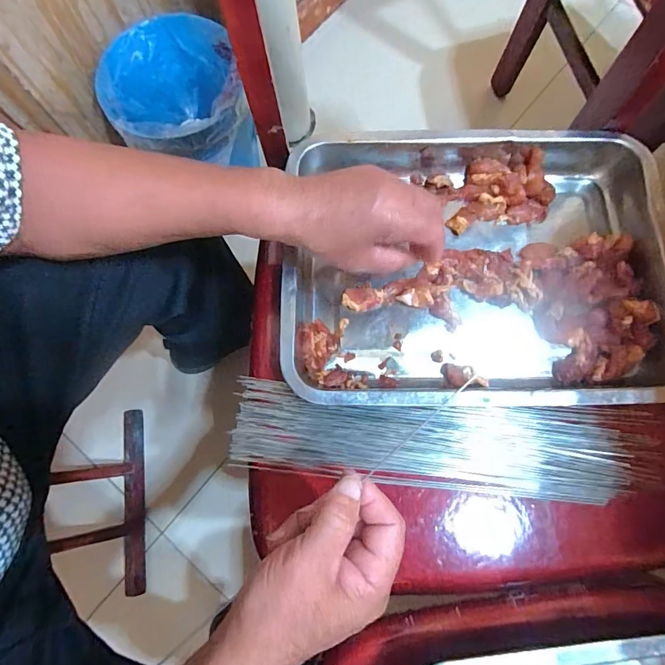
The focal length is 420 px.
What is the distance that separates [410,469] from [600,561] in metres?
0.175

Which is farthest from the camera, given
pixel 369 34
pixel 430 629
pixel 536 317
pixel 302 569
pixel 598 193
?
pixel 369 34

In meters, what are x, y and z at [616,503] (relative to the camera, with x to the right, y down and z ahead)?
(0.245, 0.147, 0.356)

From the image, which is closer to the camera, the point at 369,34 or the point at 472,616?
the point at 472,616

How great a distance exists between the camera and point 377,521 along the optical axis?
0.248 meters

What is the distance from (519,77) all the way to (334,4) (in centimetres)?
49.7

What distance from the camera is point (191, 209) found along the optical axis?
30.3 centimetres

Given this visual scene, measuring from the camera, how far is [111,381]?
31.37 inches

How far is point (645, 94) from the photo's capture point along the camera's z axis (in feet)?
1.237

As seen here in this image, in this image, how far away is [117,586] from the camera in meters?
0.719

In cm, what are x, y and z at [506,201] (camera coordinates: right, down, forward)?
(17.5, -13.2, 42.0)

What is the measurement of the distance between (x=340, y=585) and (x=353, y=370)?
18.9cm

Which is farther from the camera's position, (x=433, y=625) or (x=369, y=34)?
(x=369, y=34)

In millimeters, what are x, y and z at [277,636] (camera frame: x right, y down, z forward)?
(-28, 155, 211)

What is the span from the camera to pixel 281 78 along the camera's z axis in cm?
77.6

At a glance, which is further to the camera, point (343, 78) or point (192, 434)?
point (343, 78)

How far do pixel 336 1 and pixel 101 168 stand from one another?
3.476 feet

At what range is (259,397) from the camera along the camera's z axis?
1.230ft

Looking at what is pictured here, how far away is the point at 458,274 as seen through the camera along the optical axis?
15.61 inches

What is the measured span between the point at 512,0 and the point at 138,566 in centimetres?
149.0

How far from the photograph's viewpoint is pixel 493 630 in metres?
0.329

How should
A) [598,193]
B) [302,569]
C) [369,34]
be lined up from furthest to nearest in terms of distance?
[369,34] → [598,193] → [302,569]

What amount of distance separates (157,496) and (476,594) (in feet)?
1.968
